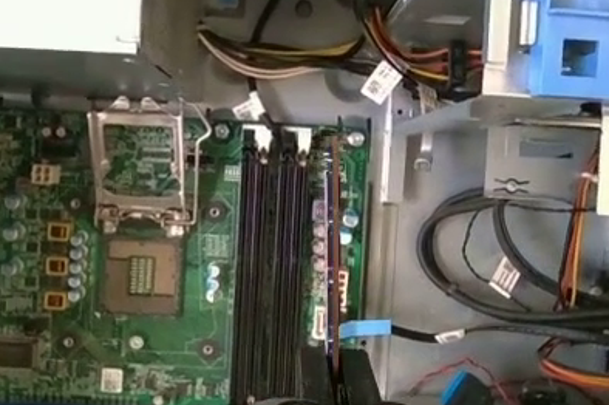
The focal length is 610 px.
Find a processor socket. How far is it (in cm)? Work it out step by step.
Location: (139, 249)
Endpoints: (106, 274), (182, 277)
Apparent span = sqrt((182 - 106)^2 + (277 - 274)^2) = 76 px
Actual span: about 4.0 cm
Depth = focal length * actual span / apparent span = 610 * 4.0 / 76 = 32.1 cm
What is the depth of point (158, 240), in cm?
32.6
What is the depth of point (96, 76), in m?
0.243
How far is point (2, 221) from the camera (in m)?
0.325
